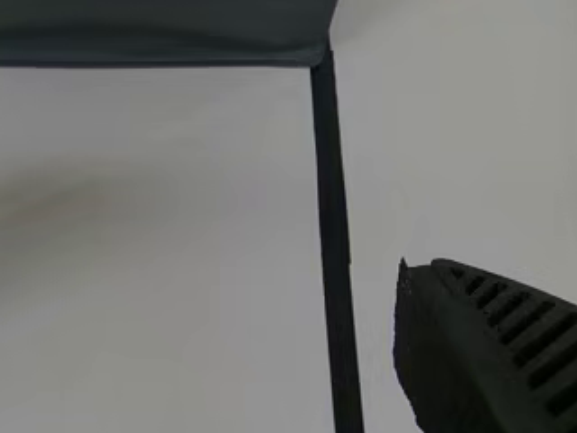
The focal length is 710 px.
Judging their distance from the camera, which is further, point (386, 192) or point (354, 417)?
point (386, 192)

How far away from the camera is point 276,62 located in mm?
539

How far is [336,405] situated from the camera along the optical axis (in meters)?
0.434

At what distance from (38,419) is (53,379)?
25mm

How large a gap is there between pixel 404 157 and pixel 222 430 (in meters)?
0.234

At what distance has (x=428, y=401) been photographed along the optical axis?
104mm

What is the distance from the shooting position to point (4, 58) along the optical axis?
503 mm

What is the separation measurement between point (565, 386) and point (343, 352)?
37.1 centimetres

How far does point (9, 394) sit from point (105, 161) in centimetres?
17.0

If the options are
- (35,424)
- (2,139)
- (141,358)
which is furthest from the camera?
(2,139)

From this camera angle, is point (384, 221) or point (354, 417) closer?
point (354, 417)

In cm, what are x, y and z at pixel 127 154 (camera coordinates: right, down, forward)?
(-11.3, -4.4, 49.1)

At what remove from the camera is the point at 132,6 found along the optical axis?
47.1 centimetres

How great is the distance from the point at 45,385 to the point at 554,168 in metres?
0.385

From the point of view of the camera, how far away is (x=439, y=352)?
0.100 m

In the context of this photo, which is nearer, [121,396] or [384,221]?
[121,396]

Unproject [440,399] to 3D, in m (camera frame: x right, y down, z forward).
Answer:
(0.021, 0.025, 0.099)

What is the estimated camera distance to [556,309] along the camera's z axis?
0.321 feet

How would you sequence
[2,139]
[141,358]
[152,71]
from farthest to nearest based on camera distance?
[152,71], [2,139], [141,358]

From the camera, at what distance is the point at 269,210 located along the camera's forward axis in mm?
487

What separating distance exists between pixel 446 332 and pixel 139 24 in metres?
0.435

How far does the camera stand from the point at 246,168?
499 millimetres

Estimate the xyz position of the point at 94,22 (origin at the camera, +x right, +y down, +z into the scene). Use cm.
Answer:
(-13.4, -13.4, 48.0)
